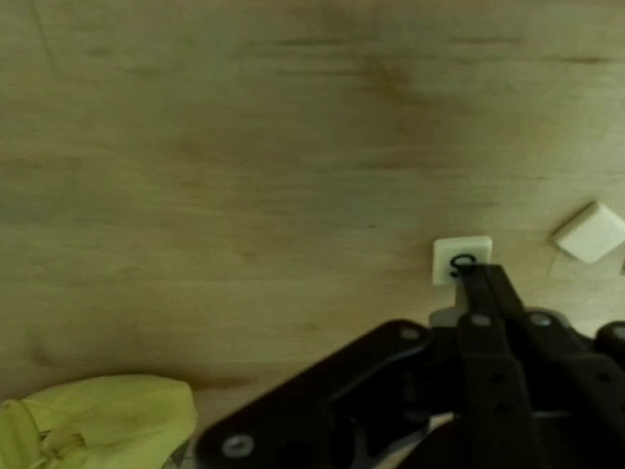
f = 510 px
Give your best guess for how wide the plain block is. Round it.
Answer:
2 cm
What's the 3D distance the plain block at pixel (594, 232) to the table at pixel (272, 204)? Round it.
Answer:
10 cm
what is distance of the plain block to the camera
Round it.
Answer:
16 cm
